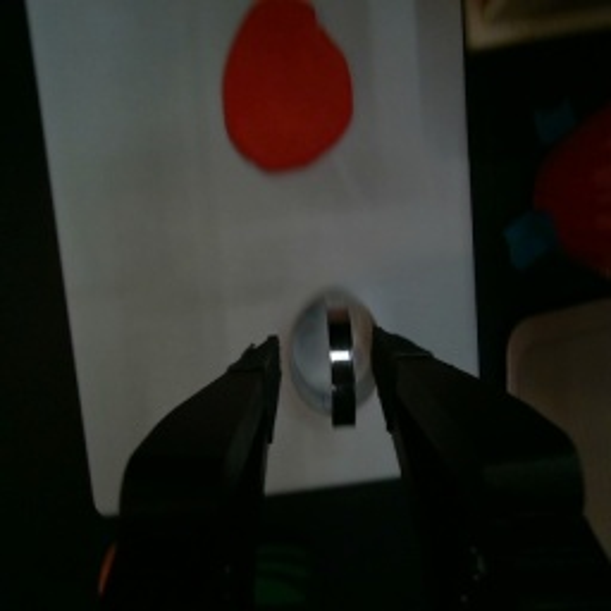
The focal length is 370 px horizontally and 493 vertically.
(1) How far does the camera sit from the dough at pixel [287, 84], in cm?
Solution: Looks like 23.9 centimeters.
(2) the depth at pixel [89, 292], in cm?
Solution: It's roughly 24.9 centimeters from the lens.
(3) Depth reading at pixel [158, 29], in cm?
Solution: 23.6 centimeters.
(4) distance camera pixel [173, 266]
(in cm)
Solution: About 24.8 centimeters.
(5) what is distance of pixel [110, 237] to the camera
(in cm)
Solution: 24.6 centimeters.
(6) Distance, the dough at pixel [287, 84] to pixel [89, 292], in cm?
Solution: Roughly 16.7 centimeters.
